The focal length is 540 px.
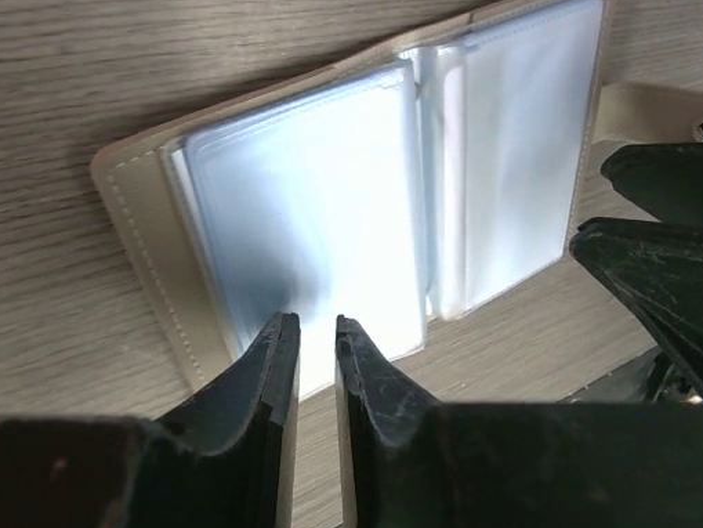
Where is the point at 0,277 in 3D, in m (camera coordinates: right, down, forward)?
(-0.074, 0.003, 0.111)

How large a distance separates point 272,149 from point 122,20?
4.0 cm

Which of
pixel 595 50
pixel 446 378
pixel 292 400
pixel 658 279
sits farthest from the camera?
pixel 446 378

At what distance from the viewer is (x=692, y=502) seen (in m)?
0.032

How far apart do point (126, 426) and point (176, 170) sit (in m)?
0.092

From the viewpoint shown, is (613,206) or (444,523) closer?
(444,523)

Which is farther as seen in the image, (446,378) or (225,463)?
(446,378)

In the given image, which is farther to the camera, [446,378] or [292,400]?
[446,378]

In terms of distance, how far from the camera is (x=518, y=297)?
233 millimetres

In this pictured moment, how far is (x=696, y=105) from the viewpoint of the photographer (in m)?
0.175

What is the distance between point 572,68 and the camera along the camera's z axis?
16.9 cm

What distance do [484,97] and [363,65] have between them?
0.130 feet

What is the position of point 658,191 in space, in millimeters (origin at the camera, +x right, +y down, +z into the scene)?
(97, -23, 174)

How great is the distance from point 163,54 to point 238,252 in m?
0.049

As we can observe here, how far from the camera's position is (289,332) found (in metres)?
0.125

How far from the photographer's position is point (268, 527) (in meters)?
0.064

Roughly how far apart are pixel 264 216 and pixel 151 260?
0.029 metres

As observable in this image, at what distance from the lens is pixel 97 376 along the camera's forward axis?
13.6 centimetres

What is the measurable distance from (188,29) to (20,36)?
0.101ft

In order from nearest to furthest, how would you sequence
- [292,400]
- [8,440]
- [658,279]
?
[8,440] < [292,400] < [658,279]

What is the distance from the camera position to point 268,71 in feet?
0.399

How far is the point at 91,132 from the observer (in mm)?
107

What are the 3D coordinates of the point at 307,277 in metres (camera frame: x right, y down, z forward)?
(-0.012, 0.004, 0.148)
